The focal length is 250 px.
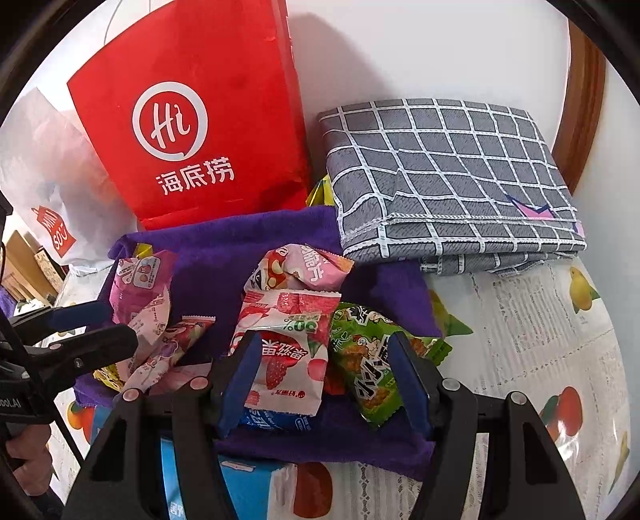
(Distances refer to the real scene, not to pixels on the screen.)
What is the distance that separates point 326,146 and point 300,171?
0.050m

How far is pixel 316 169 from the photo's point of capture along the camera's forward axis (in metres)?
0.267

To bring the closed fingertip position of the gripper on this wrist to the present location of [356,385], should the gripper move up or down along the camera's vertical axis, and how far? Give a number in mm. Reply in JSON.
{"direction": "down", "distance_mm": 29}

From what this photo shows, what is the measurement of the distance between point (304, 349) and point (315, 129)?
0.275 m

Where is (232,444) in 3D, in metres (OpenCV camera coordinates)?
(-0.059, 0.108, 0.118)

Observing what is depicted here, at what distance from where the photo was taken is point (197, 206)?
0.787ft

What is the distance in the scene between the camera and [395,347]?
10.3 cm

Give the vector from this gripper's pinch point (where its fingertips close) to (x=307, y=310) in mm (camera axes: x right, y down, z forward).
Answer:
(-11, -16, 4)

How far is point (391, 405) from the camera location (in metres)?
0.126

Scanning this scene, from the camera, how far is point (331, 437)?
0.132 metres

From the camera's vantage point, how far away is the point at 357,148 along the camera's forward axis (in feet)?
0.740

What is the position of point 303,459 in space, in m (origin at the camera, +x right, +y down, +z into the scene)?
(-0.013, 0.106, 0.109)

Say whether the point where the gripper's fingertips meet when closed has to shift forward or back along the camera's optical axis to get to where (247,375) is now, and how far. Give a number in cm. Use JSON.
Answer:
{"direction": "back", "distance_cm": 3.8}

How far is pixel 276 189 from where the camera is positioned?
0.762 feet

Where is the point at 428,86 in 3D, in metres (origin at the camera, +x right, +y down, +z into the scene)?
(0.137, -0.247, 0.236)

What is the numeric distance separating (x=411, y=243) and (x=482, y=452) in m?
0.171

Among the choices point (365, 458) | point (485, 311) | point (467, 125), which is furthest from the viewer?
point (467, 125)

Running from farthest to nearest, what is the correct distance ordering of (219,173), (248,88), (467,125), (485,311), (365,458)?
(467,125) → (219,173) → (485,311) → (248,88) → (365,458)

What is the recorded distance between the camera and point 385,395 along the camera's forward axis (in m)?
0.126

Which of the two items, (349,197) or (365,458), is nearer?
(365,458)

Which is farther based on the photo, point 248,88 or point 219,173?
point 219,173

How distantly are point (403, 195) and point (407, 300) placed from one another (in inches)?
3.48

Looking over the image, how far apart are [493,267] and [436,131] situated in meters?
0.177

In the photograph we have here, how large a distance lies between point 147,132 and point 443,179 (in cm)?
29.2

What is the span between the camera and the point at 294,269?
17.1 centimetres

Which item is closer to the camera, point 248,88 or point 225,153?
point 248,88

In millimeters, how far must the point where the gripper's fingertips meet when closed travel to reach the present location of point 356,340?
18
